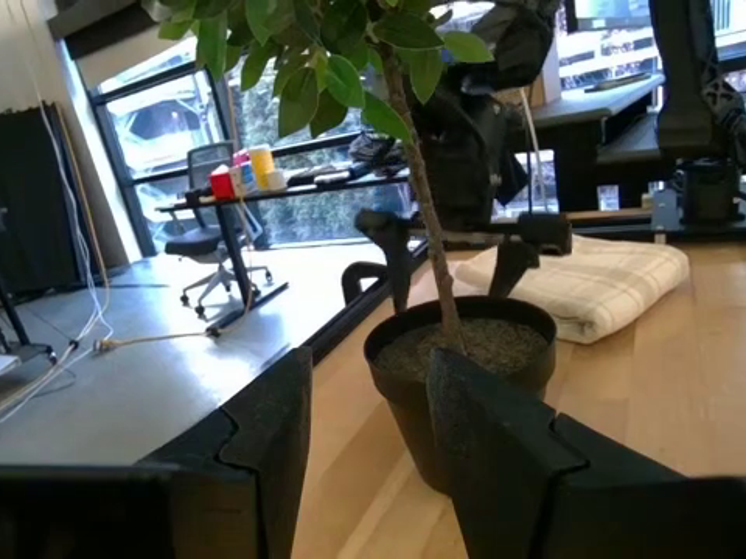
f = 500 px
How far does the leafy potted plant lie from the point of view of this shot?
21.9 cm
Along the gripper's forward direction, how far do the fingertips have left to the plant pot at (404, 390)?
15.4 cm
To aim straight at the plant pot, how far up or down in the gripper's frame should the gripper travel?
down 10.0 cm
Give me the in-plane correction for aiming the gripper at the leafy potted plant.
left 1.2 cm, up 8.2 cm
